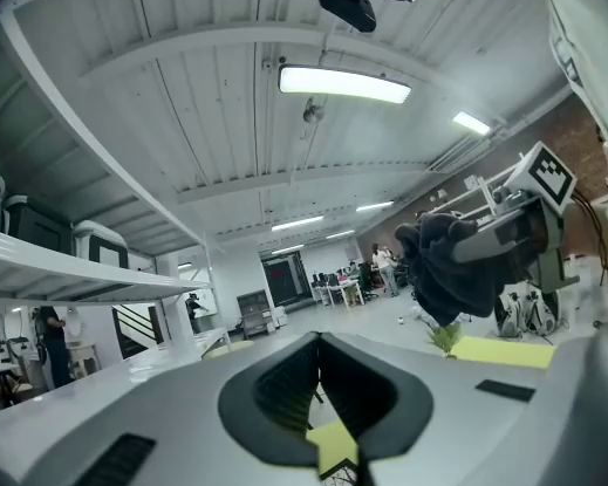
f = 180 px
Report the point-to-point distance between the surface at (x=161, y=269) and the surface at (x=321, y=408). [cm] Round it. Write numbers in words.
two hundred nine centimetres
I'd like the distance from the camera to the surface at (x=362, y=309). [cm] Round it. Write numbers in words.
four hundred twenty-four centimetres
What's the depth of the surface at (x=458, y=170) in this frame in cm? Round it. Write numbers in words.
three hundred twenty-seven centimetres
